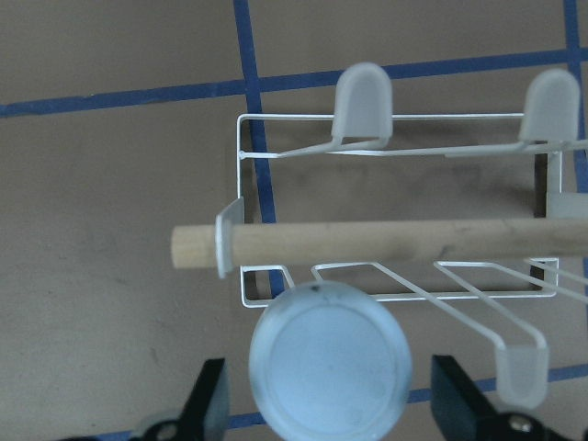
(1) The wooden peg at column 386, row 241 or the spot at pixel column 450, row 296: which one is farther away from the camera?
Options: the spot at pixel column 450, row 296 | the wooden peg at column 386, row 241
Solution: the spot at pixel column 450, row 296
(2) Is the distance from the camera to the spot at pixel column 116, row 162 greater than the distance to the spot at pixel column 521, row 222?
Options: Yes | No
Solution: Yes
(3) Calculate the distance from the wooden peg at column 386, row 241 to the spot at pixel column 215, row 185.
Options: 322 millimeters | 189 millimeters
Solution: 189 millimeters
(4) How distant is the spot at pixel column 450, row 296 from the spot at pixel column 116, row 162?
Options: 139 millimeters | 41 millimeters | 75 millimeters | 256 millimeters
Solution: 256 millimeters
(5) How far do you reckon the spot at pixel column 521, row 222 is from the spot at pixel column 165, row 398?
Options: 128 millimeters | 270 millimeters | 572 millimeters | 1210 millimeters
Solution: 270 millimeters
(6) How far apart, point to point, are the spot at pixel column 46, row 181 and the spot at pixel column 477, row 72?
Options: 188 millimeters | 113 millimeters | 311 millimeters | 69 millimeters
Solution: 311 millimeters
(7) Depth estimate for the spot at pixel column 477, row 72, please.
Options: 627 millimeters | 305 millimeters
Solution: 305 millimeters
